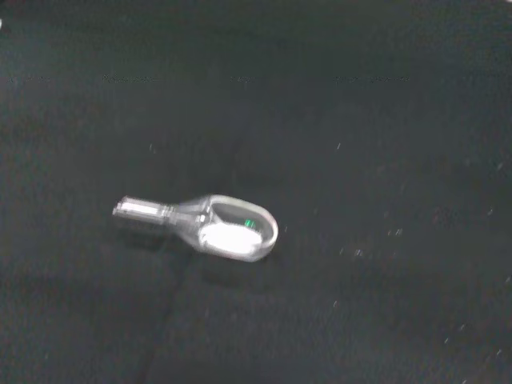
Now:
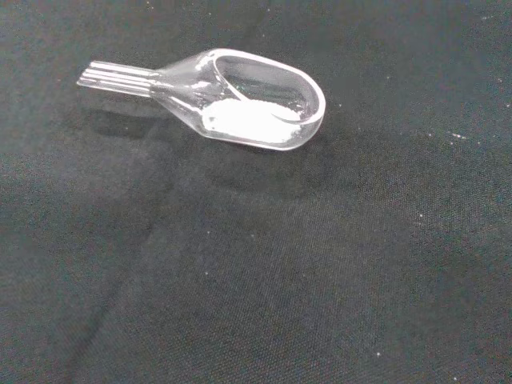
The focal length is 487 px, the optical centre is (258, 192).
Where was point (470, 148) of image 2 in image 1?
[365, 260]
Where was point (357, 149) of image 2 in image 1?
[297, 259]
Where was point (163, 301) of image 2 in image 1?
[182, 358]
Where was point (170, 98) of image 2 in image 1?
[178, 226]
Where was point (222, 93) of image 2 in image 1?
[213, 222]
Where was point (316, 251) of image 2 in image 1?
[274, 326]
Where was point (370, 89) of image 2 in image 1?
[305, 217]
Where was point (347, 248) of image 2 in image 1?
[292, 324]
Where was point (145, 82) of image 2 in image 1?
[161, 215]
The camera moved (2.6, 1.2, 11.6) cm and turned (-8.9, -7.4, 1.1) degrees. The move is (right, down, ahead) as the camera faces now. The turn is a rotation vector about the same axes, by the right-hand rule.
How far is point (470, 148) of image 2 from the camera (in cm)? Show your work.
Match in image 1: (365, 260)
Lens distortion: small
Corrected for the turn = (365, 260) rotated by (8.9, 7.4, -1.1) degrees = (433, 182)
Parallax in x = 433 - 470 = -37 px
Pixels from centre = 433 - 258 = 175 px
Depth = (focal length * move right - pixels from centre * move ahead) / parallax = (487 * 2.6 - 175 * 11.6) / (-37) = (1266.2 - 2030) / (-37) = -763.8 / (-37) = 20.6 cm
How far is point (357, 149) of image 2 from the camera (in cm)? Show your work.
Match in image 1: (297, 259)
Lens distortion: small
Corrected for the turn = (297, 259) rotated by (8.9, 7.4, -1.1) degrees = (361, 182)
Parallax in y = 182 - 149 = 33 px
Pixels from centre = 182 - 192 = -10 px
Depth = (focal length * move down - pixels from centre * move ahead) / parallax = (487 * 1.2 - (-10) * 11.6) / 33 = (584.4 - (-116)) / 33 = 700.4 / 33 = 21.2 cm
